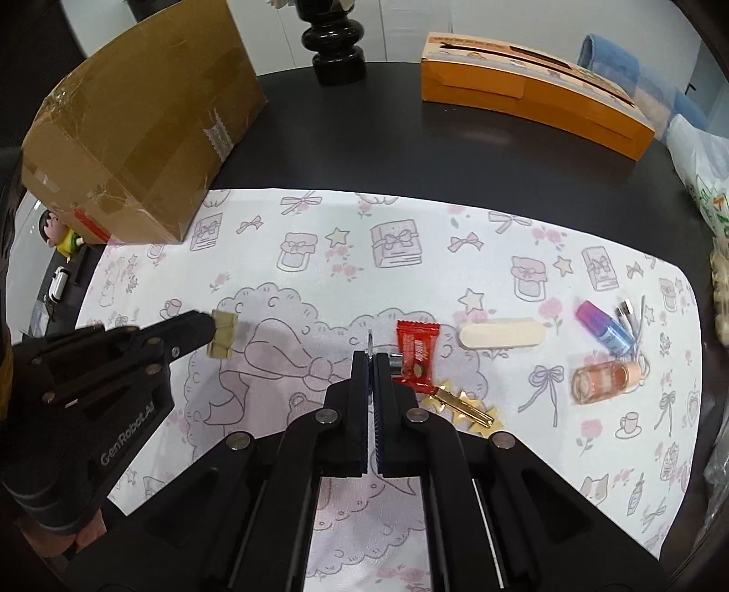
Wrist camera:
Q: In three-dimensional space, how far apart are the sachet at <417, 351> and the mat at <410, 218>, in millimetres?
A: About 111 millimetres.
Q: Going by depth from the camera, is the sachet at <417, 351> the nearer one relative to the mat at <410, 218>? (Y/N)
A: Y.
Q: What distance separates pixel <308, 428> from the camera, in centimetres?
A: About 7.3 centimetres.
